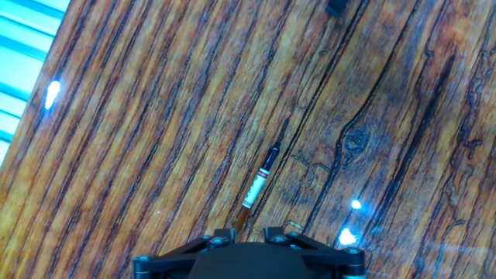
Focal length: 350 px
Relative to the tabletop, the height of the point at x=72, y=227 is 0.0in.
